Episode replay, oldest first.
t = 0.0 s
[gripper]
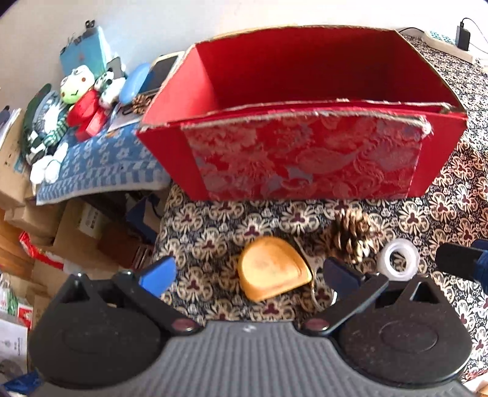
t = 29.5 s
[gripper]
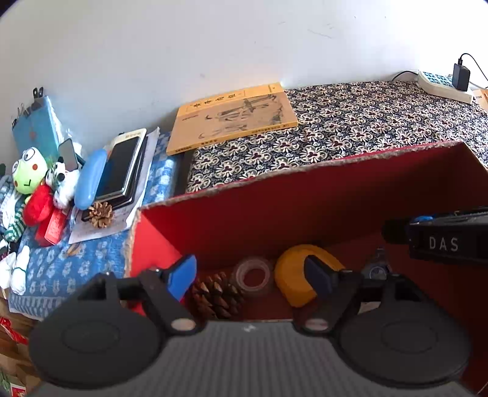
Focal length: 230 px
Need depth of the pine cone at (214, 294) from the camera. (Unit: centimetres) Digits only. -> 18.5
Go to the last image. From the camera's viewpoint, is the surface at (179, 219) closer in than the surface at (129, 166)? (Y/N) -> Y
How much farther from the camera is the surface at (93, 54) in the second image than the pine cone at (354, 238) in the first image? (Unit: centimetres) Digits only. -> 17.0
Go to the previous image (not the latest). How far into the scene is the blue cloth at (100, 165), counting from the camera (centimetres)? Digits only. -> 40.5
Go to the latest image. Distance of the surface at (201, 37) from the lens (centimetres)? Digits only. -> 37.4
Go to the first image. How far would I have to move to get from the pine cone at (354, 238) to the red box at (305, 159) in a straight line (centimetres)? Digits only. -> 7.8
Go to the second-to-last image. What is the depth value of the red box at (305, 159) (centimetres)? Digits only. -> 18.1
